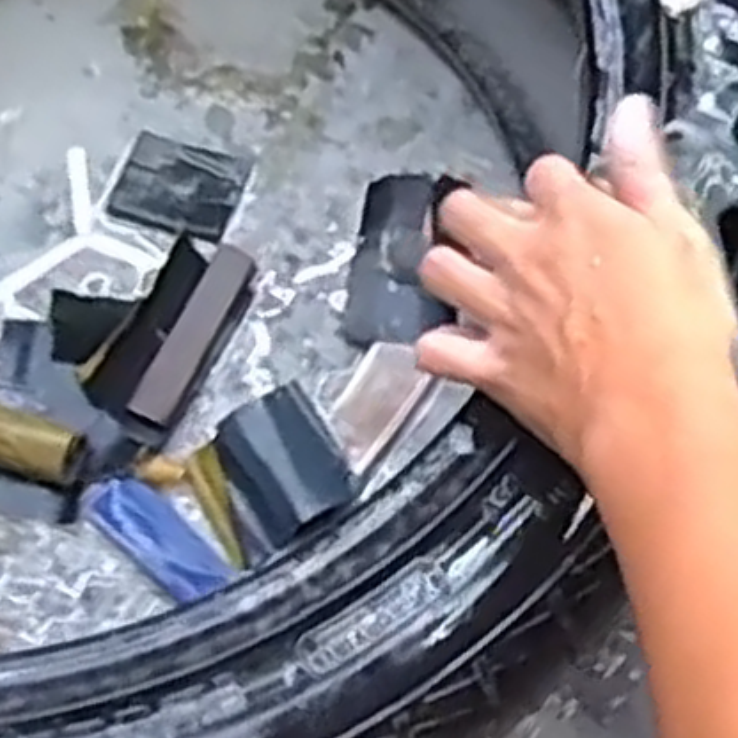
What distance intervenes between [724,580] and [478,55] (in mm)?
532

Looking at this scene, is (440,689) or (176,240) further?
(176,240)

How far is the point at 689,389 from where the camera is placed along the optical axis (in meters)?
0.379

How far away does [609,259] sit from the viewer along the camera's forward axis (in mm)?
423

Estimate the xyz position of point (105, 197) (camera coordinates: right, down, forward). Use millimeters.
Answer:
(-158, -102, 798)

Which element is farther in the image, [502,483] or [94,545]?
[94,545]

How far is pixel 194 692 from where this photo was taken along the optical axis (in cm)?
43.2

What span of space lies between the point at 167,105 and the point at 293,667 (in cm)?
47.4

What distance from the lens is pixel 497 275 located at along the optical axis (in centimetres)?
45.7

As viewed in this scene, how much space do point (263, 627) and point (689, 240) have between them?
19.4cm

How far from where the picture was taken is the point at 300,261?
0.775m

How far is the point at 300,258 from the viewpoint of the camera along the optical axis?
776 mm

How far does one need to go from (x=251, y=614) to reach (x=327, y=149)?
0.414m

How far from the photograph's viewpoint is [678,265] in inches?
16.62

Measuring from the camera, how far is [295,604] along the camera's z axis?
0.450m

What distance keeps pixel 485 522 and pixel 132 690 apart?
13.3 centimetres

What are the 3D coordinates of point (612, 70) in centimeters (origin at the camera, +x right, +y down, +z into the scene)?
(10.1, -12.3, 54.1)

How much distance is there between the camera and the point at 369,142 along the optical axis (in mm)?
805

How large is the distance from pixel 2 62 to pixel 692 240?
54.7 cm

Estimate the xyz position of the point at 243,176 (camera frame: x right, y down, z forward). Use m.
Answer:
(-0.075, -0.115, 0.797)
